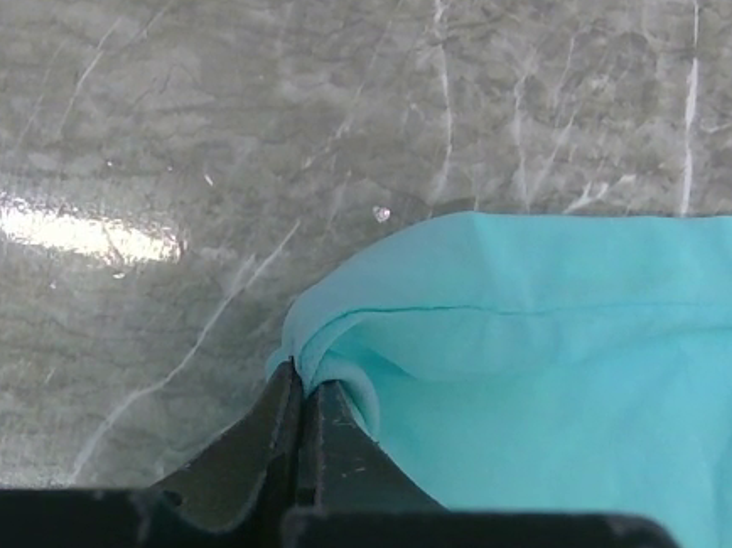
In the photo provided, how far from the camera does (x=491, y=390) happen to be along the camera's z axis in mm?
274

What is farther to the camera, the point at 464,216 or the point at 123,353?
the point at 464,216

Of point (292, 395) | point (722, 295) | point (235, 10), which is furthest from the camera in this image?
point (722, 295)

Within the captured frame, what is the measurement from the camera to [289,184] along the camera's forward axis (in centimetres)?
25.4

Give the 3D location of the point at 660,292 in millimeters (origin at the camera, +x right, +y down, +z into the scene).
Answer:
(127, 8, 289)

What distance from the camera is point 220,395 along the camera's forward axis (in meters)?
0.244

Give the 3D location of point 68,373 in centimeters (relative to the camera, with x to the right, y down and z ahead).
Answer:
(-10.5, 3.5, 22.7)

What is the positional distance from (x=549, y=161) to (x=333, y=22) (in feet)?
0.355

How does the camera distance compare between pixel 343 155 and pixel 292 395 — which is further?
pixel 343 155

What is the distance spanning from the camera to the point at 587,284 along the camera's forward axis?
276mm

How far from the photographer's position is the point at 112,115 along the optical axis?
23.4 cm

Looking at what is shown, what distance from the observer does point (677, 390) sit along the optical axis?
305 mm

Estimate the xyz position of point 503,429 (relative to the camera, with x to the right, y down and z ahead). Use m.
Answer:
(0.057, 0.065, 0.276)

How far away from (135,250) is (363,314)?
8.7 centimetres

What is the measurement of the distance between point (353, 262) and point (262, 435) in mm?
150

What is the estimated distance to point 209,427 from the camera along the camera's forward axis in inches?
9.54

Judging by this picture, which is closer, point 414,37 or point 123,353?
point 123,353

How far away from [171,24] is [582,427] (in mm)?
234

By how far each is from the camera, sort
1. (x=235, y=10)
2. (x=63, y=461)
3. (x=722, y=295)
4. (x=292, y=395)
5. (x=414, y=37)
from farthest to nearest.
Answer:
(x=722, y=295) → (x=414, y=37) → (x=235, y=10) → (x=63, y=461) → (x=292, y=395)

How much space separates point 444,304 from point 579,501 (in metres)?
0.118

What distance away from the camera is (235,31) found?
24.9cm

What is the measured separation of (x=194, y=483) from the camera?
8.0cm

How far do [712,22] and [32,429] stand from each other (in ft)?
1.123
